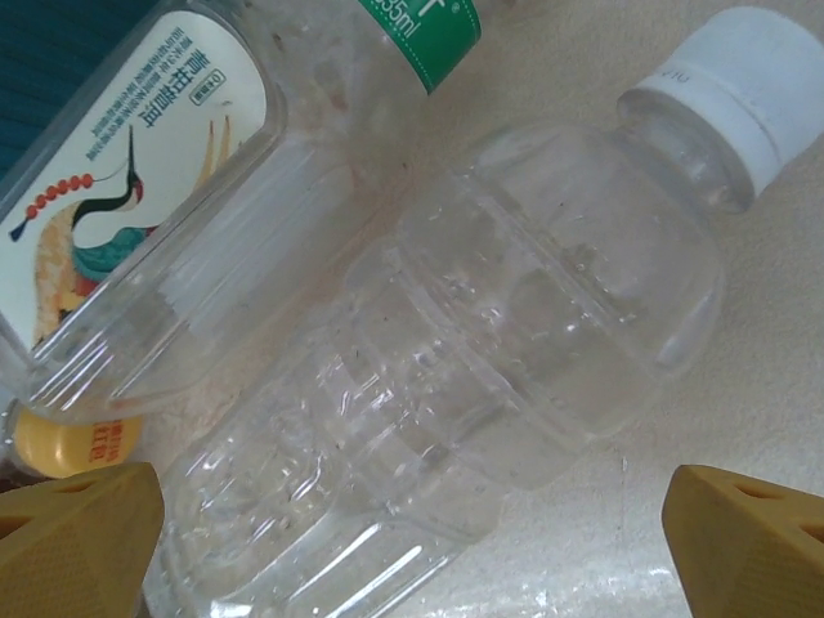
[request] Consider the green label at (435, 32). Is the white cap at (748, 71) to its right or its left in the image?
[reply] Right
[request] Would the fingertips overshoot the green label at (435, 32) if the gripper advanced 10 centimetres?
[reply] Yes
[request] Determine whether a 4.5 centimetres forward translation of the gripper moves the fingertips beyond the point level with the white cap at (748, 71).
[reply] Yes
